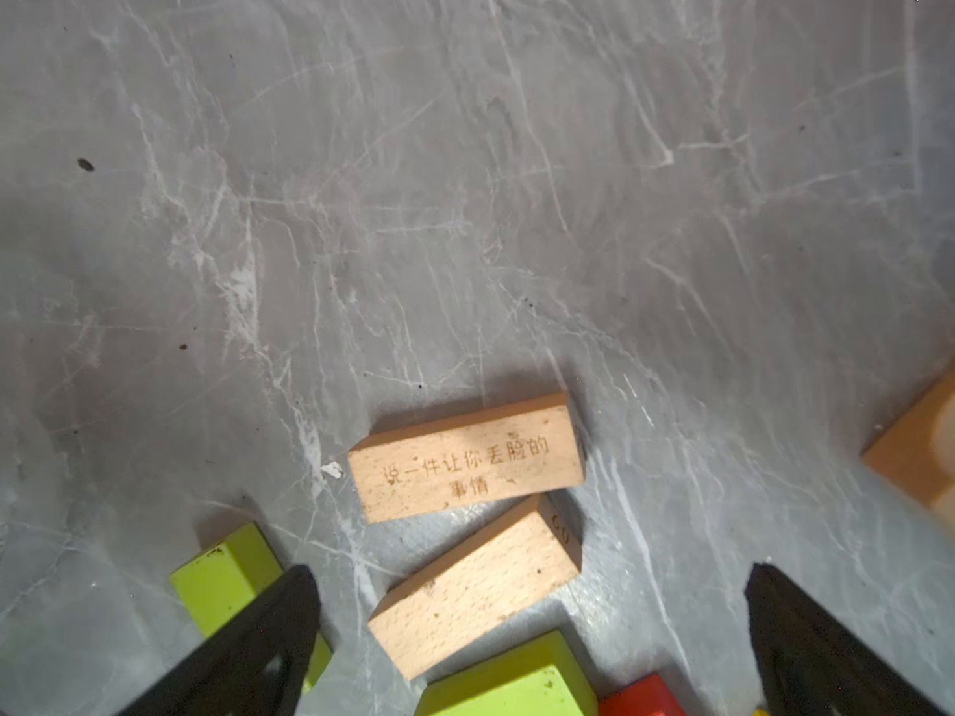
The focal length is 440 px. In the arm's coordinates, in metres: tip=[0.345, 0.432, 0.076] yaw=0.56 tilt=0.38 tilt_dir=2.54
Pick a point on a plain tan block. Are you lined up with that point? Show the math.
Plain tan block: at (517, 559)
Going straight down, the gripper lands at: (548, 491)
Error right in the image ≈ -0.011 m
Error up in the image ≈ -0.023 m
Image right, in the arm's axes = (cos(yaw), sin(yaw)) = (cos(0.56), sin(0.56)) = (0.847, 0.531)
Image up, in the arm's axes = (-sin(yaw), cos(yaw)) = (-0.531, 0.847)
Move = error right * image right + error up * image up = -0.011 * (0.847, 0.531) + (-0.023) * (-0.531, 0.847) = (0.003, -0.025) m
Goal = tip + move = (0.345, 0.432) + (0.003, -0.025) = (0.348, 0.407) m
Length of the move = sqrt(0.003^2 + (-0.025)^2) = 0.025 m
Lined up (within 0.02 m)? 0.025 >= 0.02, so no
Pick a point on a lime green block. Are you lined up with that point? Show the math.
Lime green block: at (526, 695)
Going straight down, the gripper lands at: (548, 491)
Error right in the image ≈ -0.008 m
Error up in the image ≈ -0.069 m
Image right, in the arm's axes = (cos(yaw), sin(yaw)) = (cos(0.56), sin(0.56)) = (0.847, 0.531)
Image up, in the arm's axes = (-sin(yaw), cos(yaw)) = (-0.531, 0.847)
Move = error right * image right + error up * image up = -0.008 * (0.847, 0.531) + (-0.069) * (-0.531, 0.847) = (0.030, -0.063) m
Goal = tip + move = (0.345, 0.432) + (0.030, -0.063) = (0.375, 0.369) m
Length of the move = sqrt(0.030^2 + (-0.063)^2) = 0.070 m
Lined up (within 0.02 m)? 0.070 >= 0.02, so no
